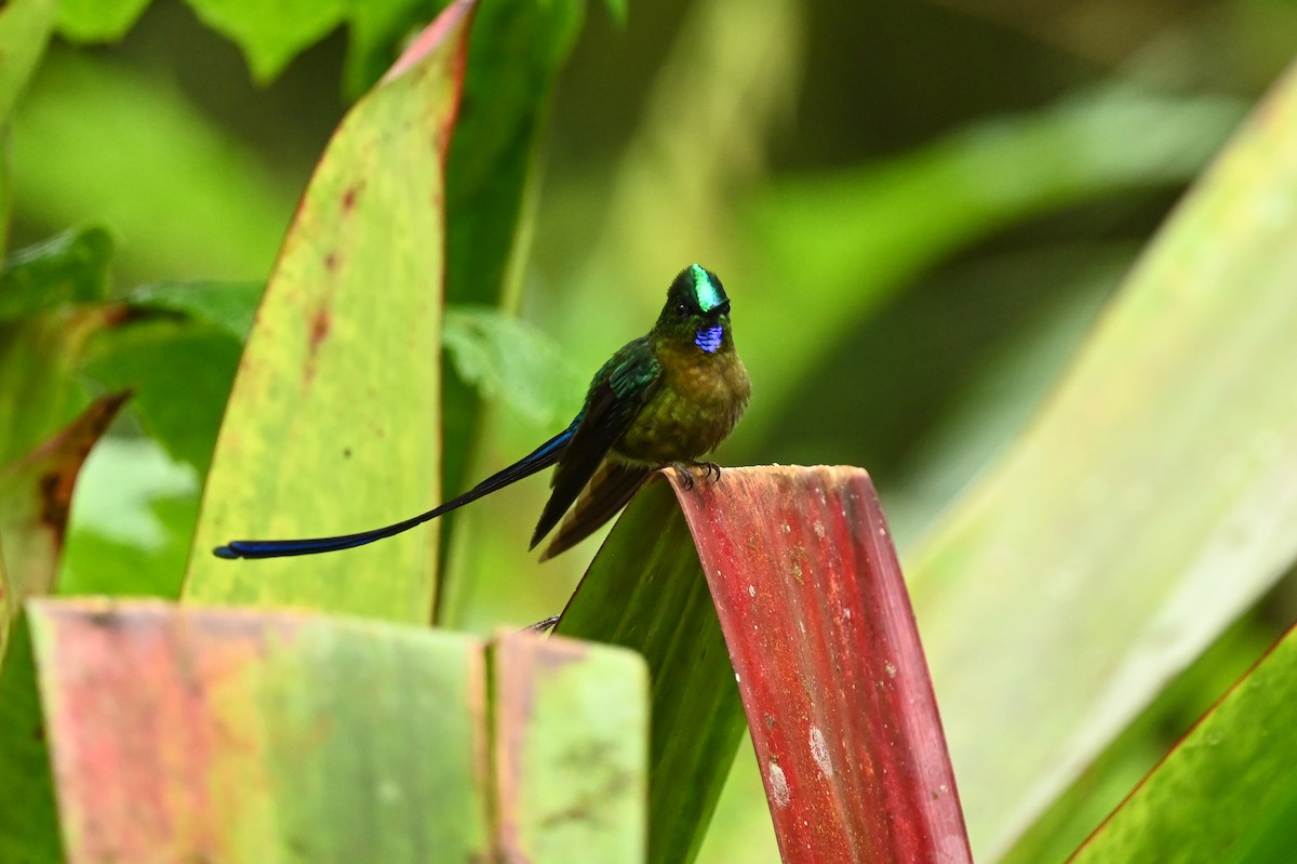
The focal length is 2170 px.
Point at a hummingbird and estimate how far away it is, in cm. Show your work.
Pixel: (610, 427)
Edge pixels: (216, 556), (738, 357)
Apparent span = √((738 - 216)² + (556 - 357)²) = 559 px
True span ≈ 13.0 cm
Depth = focal length × true span / apparent span = 2170 × 13.0 / 559 = 50.5 cm
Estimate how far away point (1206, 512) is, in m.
0.452
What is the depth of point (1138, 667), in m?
0.440
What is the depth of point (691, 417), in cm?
50.9
